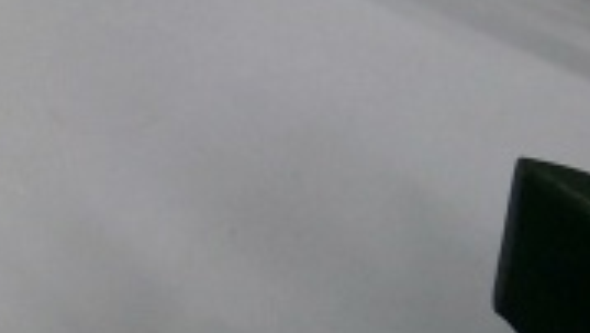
Q1. How far does the surface at (403, 11) sit from the surface at (370, 159)? In cm, please.
A1. about 5.1 cm

Q2. So how far away from us is the surface at (575, 215) in this picture? In cm, please.
A2. about 8.9 cm

Q3. distance camera the surface at (370, 159)
In cm, please.
A3. about 16.3 cm

Q4. Please tell me the depth of the surface at (403, 11) as seen from the camera. In cm, please.
A4. about 19.3 cm

Q5. Guess how far the surface at (390, 110) is from the lens. In cm, please.
A5. about 17.3 cm

Q6. Now find how far the surface at (80, 31) is from the surface at (479, 222). In cm, please.
A6. about 11.3 cm

Q7. Give me the range from the camera to the surface at (80, 31). In cm, please.
A7. about 19.1 cm

